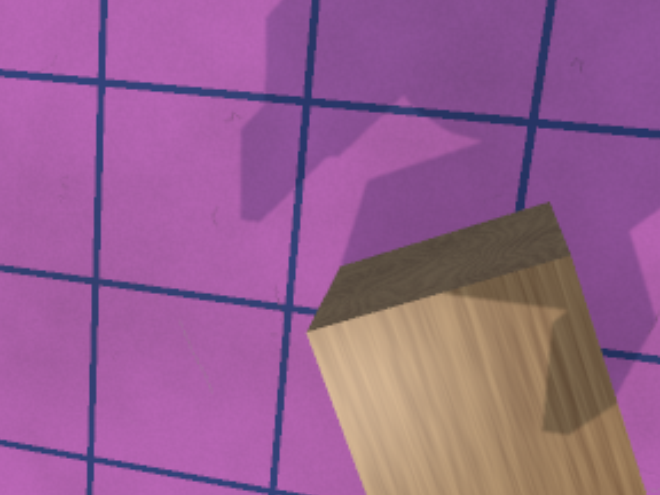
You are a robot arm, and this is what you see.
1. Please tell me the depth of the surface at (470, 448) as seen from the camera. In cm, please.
From where the picture was taken, the surface at (470, 448) is about 15.1 centimetres away.
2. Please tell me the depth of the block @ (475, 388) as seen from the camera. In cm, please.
From where the picture was taken, the block @ (475, 388) is about 14.9 centimetres away.
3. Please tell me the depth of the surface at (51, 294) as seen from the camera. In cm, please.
From where the picture was taken, the surface at (51, 294) is about 20.1 centimetres away.
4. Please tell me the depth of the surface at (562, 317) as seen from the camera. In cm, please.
From where the picture was taken, the surface at (562, 317) is about 14.5 centimetres away.
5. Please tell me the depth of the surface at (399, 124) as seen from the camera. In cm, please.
From where the picture was taken, the surface at (399, 124) is about 18.2 centimetres away.
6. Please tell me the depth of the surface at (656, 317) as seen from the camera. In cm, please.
From where the picture was taken, the surface at (656, 317) is about 18.4 centimetres away.
